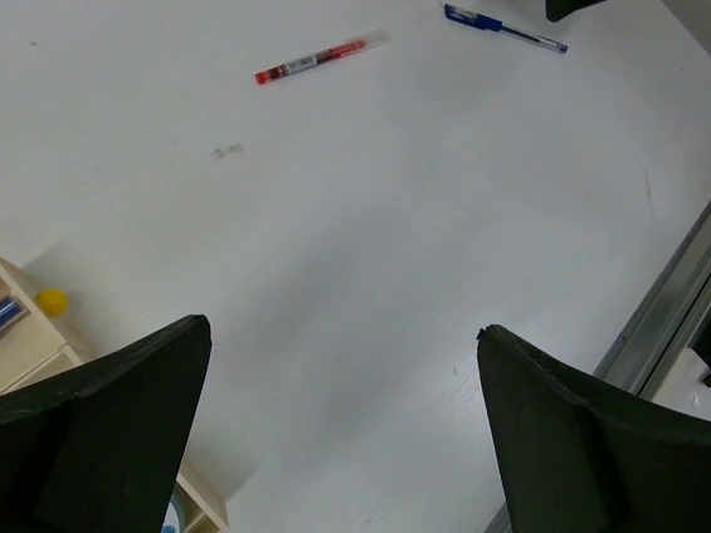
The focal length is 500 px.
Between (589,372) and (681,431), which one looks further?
(589,372)

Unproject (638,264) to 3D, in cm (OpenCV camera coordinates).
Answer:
(30.0, -0.2, 51.7)

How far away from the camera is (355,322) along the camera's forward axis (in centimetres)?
42.2

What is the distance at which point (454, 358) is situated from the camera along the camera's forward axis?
0.44 meters

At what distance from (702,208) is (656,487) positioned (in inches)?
24.58

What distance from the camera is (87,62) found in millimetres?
408

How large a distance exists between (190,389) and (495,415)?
8.2cm

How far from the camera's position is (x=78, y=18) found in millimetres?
414

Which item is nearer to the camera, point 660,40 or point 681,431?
point 681,431

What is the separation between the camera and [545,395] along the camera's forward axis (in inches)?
3.74

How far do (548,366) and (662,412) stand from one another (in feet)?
0.08

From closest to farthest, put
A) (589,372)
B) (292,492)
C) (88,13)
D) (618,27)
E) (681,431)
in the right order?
(681,431) < (292,492) < (88,13) < (589,372) < (618,27)

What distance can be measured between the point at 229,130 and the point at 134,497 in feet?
1.22

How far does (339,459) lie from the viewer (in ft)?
1.29

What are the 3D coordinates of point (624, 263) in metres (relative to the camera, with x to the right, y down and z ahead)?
(0.283, -0.003, 0.512)

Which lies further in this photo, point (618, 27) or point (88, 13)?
point (618, 27)

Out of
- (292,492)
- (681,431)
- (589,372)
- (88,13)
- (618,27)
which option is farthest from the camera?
(618,27)

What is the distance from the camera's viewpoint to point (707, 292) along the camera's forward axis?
1.757ft

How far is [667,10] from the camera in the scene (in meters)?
0.61

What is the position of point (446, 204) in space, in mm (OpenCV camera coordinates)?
(86, -59, 470)

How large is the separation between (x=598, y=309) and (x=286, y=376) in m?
0.32

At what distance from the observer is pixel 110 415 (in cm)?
9.0

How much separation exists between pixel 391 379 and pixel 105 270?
0.24 metres
